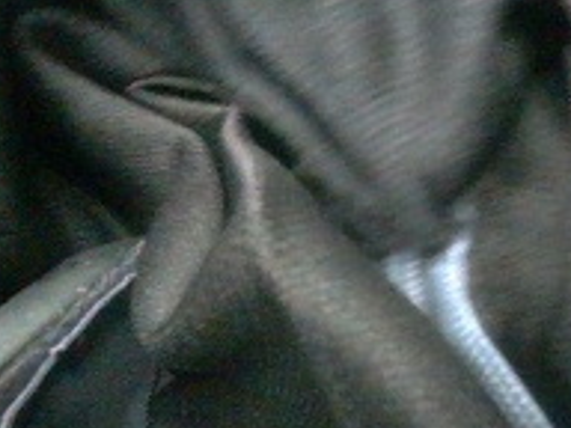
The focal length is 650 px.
Point x=548, y=40 lies at roughly 3.4 inches from the camera.
Seen from the camera, point x=221, y=46 lies at a depth of 3.9 inches.
In camera coordinates, point x=248, y=69 has a depth of 3.8 inches.
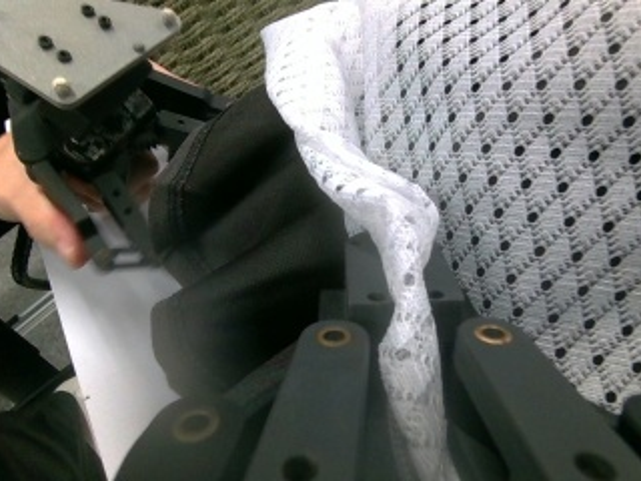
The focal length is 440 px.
Point x=435, y=347 lies at roughly 3.0 inches from the camera.
Seen from the camera, point x=165, y=131 lies at a depth of 8.8 inches.
In camera coordinates, point x=103, y=279 has a depth of 11.1 inches.
